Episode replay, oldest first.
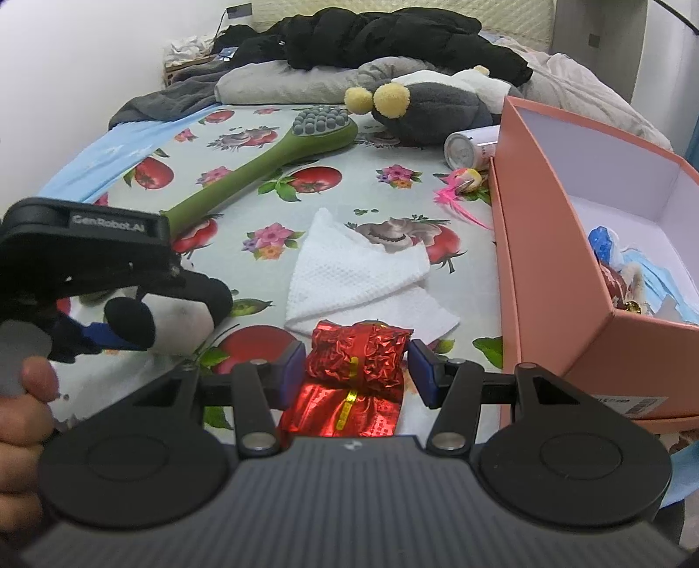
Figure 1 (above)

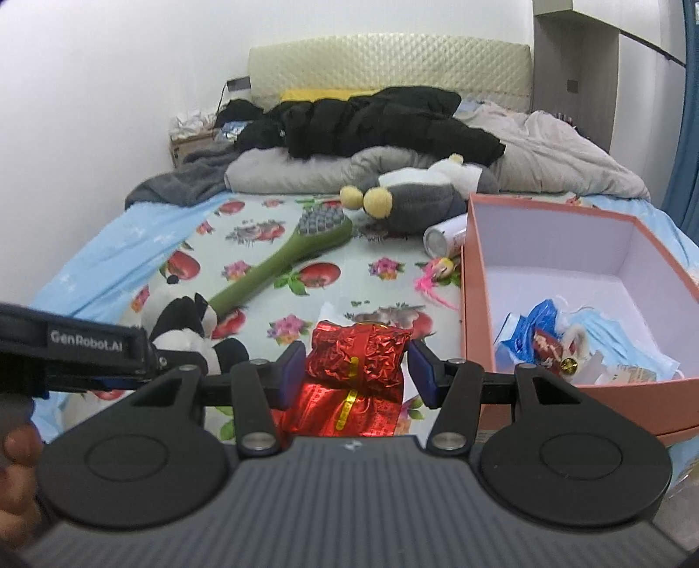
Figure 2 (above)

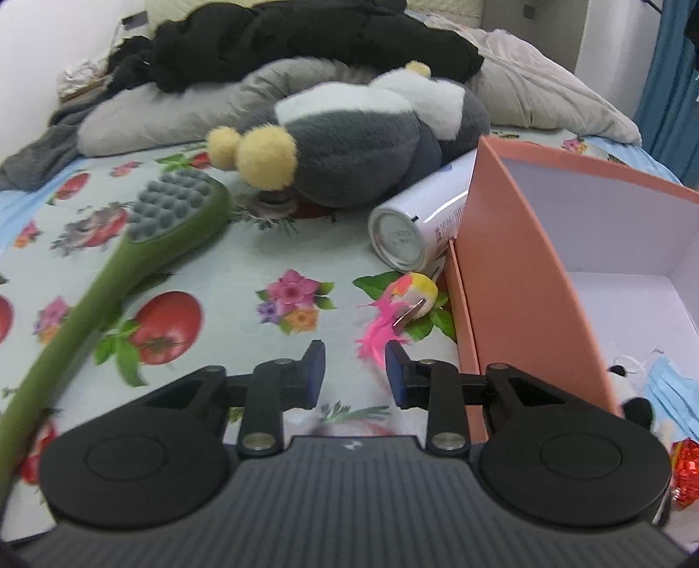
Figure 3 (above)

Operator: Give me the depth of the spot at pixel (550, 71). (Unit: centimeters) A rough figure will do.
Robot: Roughly 71 cm
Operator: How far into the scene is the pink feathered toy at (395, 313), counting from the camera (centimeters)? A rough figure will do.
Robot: Roughly 22 cm
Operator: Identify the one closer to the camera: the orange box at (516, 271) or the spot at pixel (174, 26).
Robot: The orange box at (516, 271)
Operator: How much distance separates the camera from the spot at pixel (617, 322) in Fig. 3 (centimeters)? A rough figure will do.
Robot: Roughly 22 cm
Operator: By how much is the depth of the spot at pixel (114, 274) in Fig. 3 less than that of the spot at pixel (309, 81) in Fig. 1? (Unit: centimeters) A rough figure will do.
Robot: 41 cm
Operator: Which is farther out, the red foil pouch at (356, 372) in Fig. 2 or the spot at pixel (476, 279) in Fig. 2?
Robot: The spot at pixel (476, 279) in Fig. 2
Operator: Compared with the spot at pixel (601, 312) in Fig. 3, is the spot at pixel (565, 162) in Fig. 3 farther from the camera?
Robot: No
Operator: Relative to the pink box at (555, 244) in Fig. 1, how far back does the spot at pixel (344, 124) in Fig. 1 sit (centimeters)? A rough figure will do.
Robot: Roughly 29 cm
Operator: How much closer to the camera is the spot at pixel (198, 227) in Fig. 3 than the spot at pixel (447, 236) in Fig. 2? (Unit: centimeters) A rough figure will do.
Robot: 23 cm
